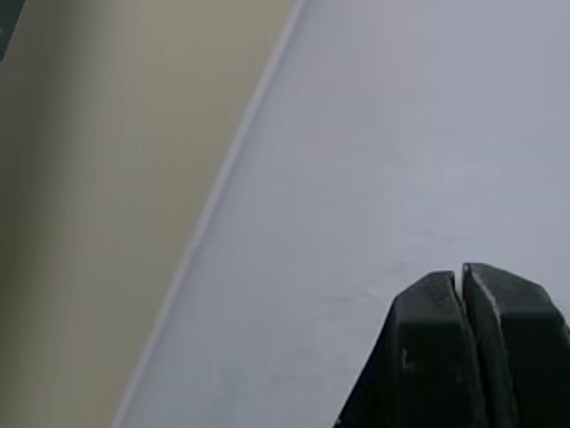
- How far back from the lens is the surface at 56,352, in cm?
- 17.4 cm
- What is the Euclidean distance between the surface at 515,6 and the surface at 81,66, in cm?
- 13.1 cm
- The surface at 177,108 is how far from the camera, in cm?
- 19.3 cm
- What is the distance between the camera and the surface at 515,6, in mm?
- 118 mm
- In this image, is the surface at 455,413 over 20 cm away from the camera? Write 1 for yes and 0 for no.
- 0
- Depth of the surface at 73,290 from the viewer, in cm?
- 18.0 cm
